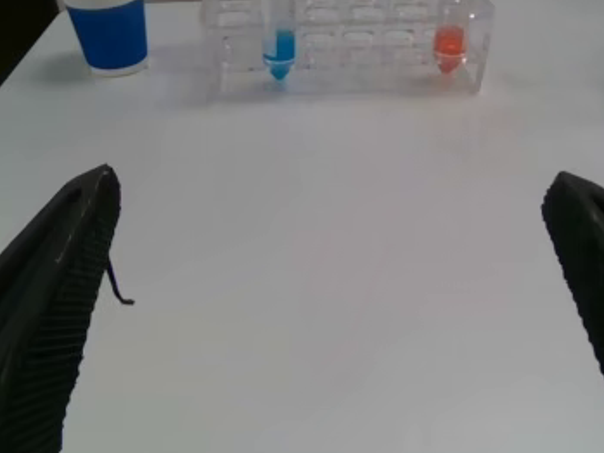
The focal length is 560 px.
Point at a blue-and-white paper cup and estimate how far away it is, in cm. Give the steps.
Pixel: (102, 21)
Edge pixels: (72, 17), (144, 13)
Size in the image = √((144 − 72)² + (17 − 13)²) = 72 px
True size ≈ 6.3 cm
Distance from the camera = focal length × true size ÷ size in the image = 560 × 6.3 ÷ 72 = 49.0 cm
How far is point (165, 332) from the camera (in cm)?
30.2
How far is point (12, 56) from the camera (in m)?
2.288
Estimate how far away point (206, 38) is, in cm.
46.1
